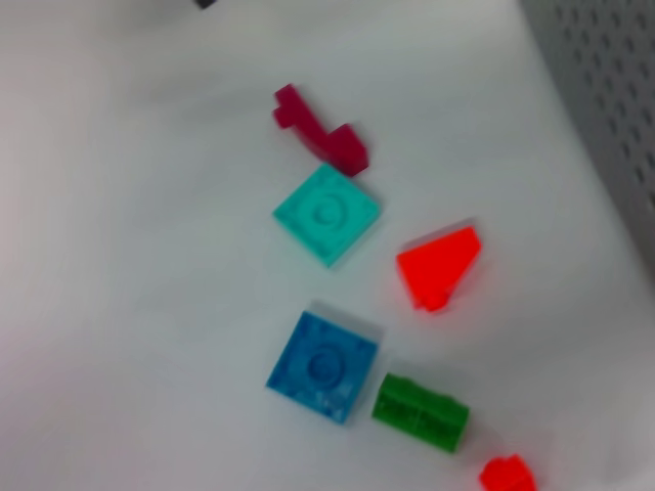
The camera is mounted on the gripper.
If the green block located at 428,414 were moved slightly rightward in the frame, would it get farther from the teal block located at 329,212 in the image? yes
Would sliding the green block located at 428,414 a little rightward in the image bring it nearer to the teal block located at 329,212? no
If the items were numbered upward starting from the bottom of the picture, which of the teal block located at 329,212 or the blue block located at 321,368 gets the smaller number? the blue block
